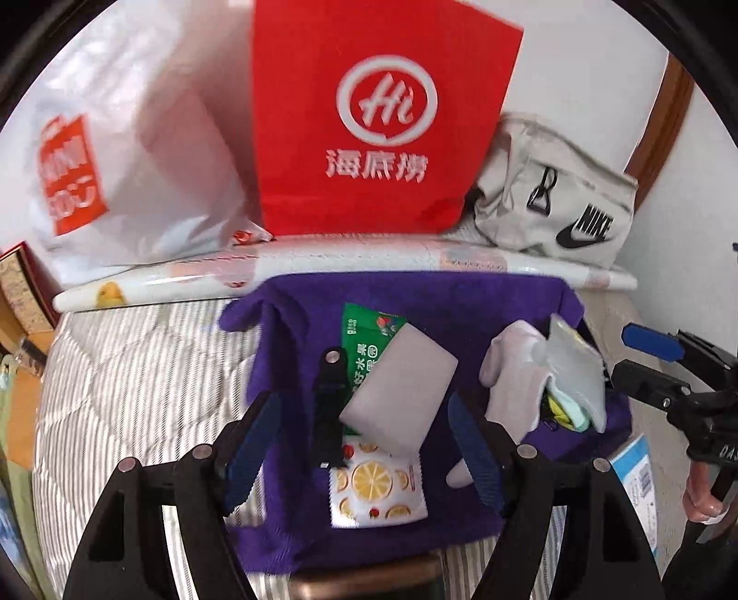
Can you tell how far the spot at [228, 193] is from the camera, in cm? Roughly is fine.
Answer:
roughly 23 cm
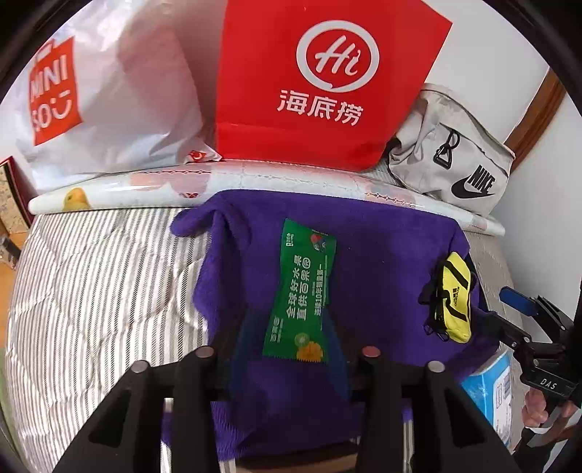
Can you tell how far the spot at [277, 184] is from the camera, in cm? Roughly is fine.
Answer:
roughly 20 cm
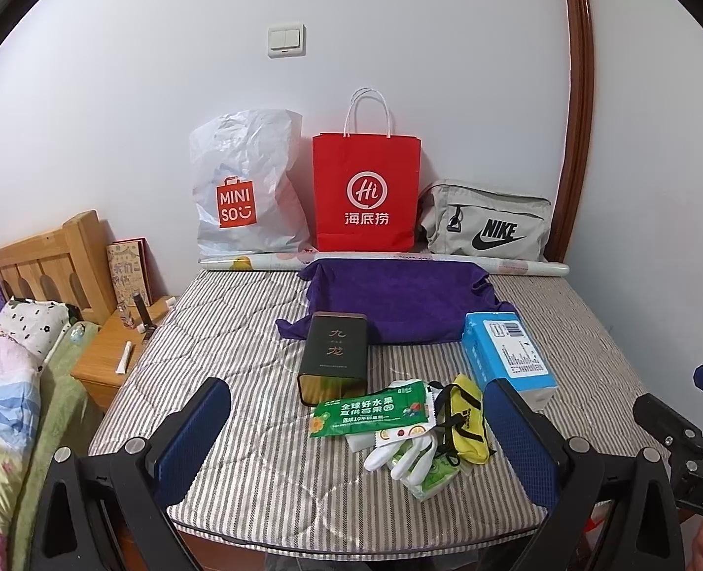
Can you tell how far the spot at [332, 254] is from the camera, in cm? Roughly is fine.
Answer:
roughly 63 cm
